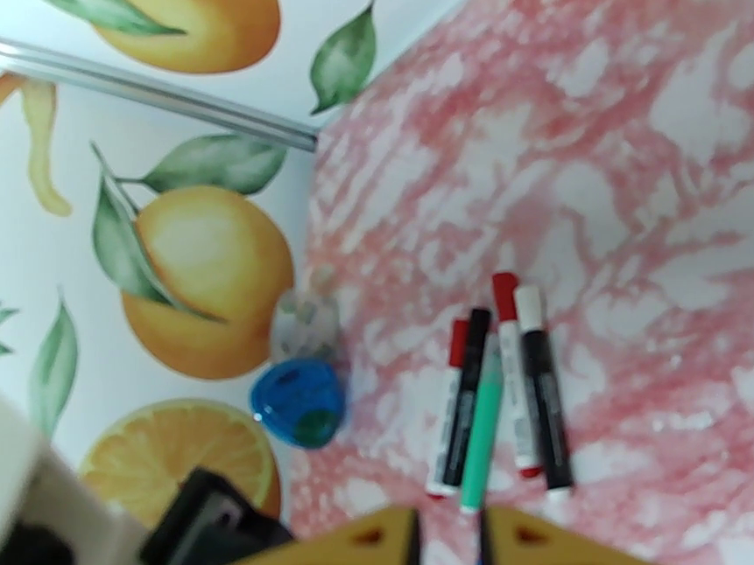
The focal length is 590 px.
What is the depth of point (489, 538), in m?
0.076
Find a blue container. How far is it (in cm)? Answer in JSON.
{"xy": [298, 399], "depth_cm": 56.8}
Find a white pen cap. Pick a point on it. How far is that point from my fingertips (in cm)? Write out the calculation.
Where the fingertips would meet: pixel (466, 537), depth ≈ 9.0 cm
White pen cap: pixel (527, 296), depth ≈ 39.0 cm
Forward = object depth - fingertip depth = 39.0 - 9.0 = 30.0 cm
Right of the fingertips ≈ 4.7 cm
Down from the fingertips ≈ -1.6 cm
Distance = √(forward² + right² + down²) = √(30.0² + 4.7² + (-1.6)²) = 30.4 cm
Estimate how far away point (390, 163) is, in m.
0.619
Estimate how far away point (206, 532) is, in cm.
12.4
